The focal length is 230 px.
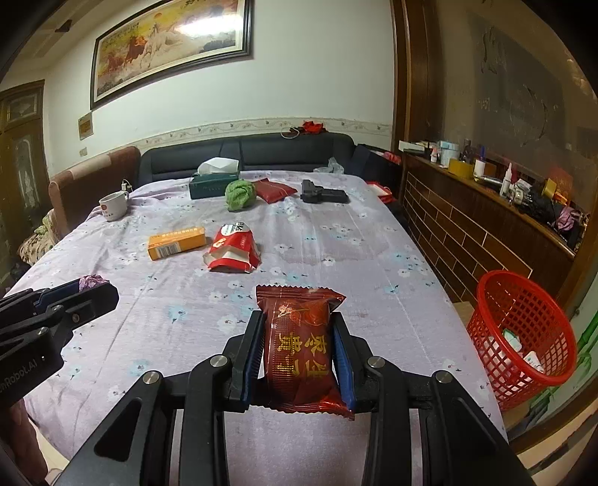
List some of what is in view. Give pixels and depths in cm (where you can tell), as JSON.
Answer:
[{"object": "wooden ledge", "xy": [486, 210], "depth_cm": 50.9}, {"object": "dark red snack packet", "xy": [299, 343], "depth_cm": 9.2}, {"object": "red mesh basket", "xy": [524, 337]}]

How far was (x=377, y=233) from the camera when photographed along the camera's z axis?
40.7 centimetres

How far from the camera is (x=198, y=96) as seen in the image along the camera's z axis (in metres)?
1.445

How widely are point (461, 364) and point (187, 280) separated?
13.93 inches

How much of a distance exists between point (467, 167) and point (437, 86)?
2.726ft

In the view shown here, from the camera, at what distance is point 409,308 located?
0.816 feet

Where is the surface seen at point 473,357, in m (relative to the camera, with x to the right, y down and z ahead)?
(0.196, 0.109, 0.177)

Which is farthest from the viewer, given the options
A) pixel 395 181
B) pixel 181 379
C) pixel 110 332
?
pixel 395 181

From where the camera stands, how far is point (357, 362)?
7.7 cm

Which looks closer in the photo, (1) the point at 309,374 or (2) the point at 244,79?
(1) the point at 309,374

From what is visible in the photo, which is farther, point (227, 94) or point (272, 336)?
point (227, 94)

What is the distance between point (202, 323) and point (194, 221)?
0.981ft

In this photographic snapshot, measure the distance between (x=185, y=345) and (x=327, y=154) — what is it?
5.094ft

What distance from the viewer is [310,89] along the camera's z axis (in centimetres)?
142.0

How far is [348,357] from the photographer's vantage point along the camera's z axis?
79 millimetres

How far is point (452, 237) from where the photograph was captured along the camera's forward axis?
2.299 ft

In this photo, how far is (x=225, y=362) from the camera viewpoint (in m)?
0.073

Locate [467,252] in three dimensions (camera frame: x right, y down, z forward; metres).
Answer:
(0.584, -0.019, 0.616)
